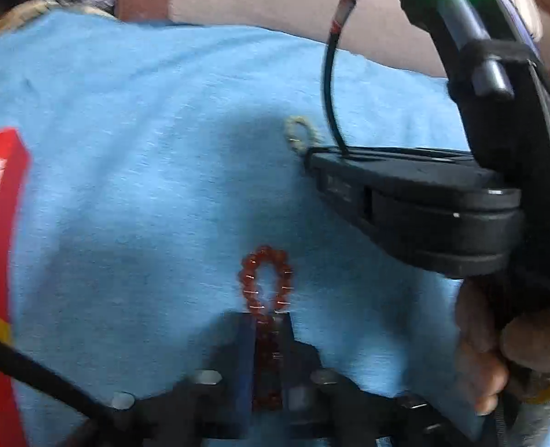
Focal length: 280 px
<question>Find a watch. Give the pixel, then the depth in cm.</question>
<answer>I can't spot any watch.</answer>
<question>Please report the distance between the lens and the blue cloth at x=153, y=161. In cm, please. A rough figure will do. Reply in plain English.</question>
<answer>Measured from the camera, the blue cloth at x=153, y=161 is 15 cm away.</answer>
